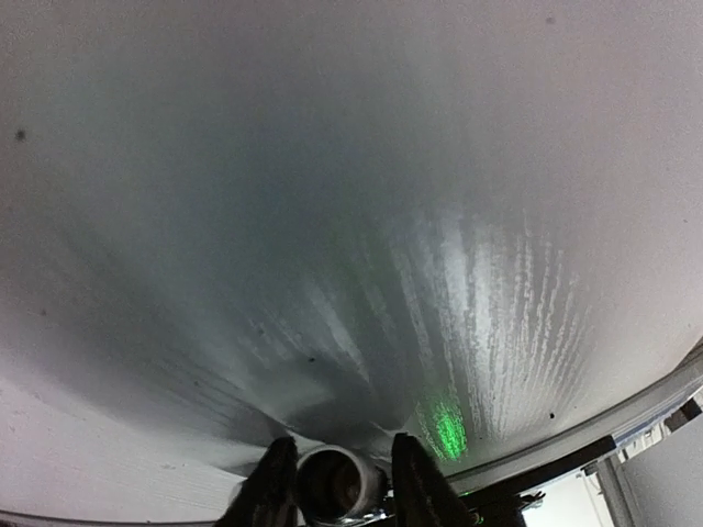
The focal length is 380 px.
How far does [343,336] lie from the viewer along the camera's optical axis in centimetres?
6.1

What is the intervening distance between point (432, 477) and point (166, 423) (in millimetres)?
61

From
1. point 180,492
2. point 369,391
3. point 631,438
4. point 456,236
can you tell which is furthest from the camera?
point 631,438

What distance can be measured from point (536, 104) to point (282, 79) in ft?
0.089

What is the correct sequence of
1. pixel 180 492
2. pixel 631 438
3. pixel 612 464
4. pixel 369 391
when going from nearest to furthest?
pixel 369 391, pixel 180 492, pixel 631 438, pixel 612 464

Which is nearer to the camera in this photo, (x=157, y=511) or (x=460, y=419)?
(x=460, y=419)

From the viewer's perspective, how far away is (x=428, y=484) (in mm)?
67

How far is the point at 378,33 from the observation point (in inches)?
1.13

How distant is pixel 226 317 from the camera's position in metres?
0.052

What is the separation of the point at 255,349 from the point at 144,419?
0.042 meters

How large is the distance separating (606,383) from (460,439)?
67 mm

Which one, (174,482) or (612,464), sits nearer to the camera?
(174,482)

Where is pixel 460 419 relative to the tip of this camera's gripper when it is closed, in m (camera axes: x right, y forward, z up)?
(0.034, 0.012, 0.003)

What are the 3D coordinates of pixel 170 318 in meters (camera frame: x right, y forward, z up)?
(-0.025, 0.051, -0.008)

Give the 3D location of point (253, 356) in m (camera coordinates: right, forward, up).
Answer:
(-0.015, 0.061, -0.015)

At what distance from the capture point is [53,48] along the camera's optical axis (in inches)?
0.90

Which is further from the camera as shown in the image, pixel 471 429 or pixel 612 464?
pixel 612 464

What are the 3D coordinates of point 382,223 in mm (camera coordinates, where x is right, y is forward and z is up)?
(5, 45, 5)

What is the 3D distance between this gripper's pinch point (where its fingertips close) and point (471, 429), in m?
0.050

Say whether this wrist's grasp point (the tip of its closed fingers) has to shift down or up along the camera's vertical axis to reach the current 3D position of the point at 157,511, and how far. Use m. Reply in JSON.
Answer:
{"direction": "down", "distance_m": 0.096}

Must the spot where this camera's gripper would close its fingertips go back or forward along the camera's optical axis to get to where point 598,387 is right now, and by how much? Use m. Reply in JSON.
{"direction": "forward", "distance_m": 0.032}

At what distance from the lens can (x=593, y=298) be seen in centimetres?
6.9

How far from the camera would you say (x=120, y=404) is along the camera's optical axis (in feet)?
0.224

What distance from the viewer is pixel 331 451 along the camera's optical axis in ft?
0.291

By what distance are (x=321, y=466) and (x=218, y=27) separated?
0.095 metres

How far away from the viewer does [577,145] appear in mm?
40

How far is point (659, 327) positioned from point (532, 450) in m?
0.120
